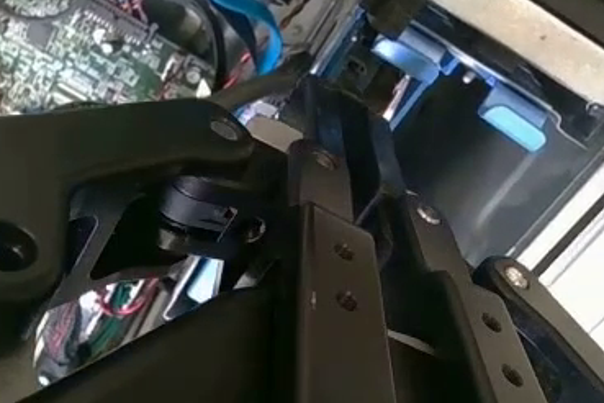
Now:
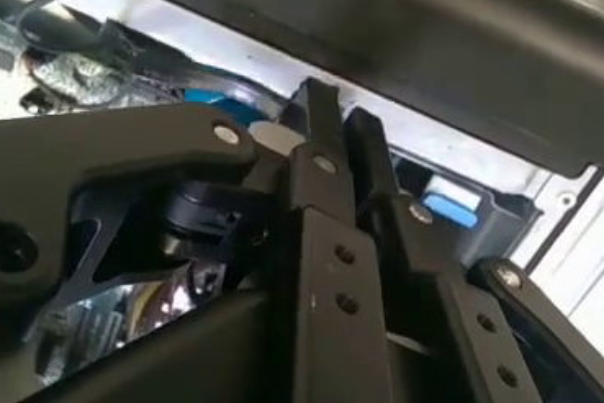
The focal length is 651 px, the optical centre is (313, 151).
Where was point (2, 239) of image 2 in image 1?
on the gripper
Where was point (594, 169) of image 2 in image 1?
out of view
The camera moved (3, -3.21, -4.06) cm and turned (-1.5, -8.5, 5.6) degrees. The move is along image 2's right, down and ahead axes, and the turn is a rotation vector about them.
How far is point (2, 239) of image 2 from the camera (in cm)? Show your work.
Match in image 1: it moves with the camera, so can't triangulate
Depth ≈ 7.4 cm
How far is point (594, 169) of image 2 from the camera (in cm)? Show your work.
Match in image 1: out of view, so can't triangulate
Depth ≈ 16.5 cm
